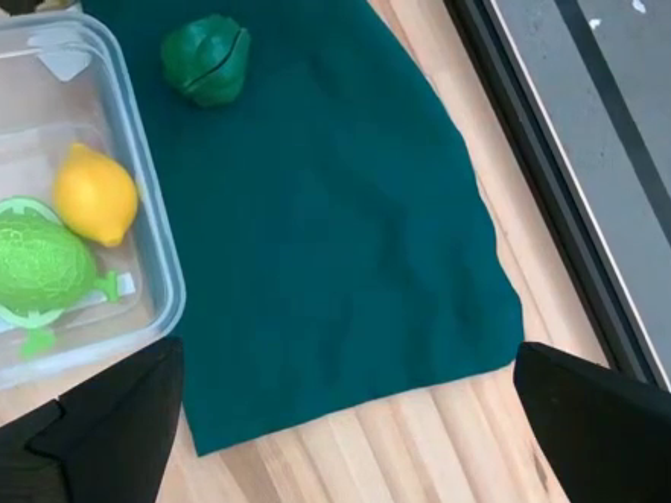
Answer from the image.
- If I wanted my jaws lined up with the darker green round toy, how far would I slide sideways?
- The arm's lateral step to align the jaws with the darker green round toy is 6.4 cm left.
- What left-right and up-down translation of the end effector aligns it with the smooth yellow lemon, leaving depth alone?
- Before approaching the smooth yellow lemon, the arm must first move 11.6 cm left and 0.4 cm up.
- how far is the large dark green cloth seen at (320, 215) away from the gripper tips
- The distance from the fingertips to the large dark green cloth is 21.9 cm.
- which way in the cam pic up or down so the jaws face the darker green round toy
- In the camera picture, the vertical way to aim at the darker green round toy is up.
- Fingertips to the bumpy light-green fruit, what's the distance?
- The bumpy light-green fruit is located 20.0 cm from the end effector's fingertips.
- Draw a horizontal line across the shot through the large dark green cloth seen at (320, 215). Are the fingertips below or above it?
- In the shot, the fingertips are below the large dark green cloth seen at (320, 215).
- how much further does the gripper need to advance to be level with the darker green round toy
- The axial distance from the jaws to the darker green round toy is 21.0 cm.
